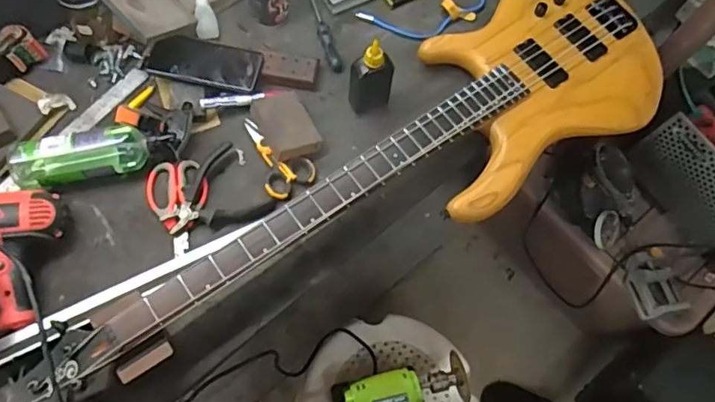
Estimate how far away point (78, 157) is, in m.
0.737
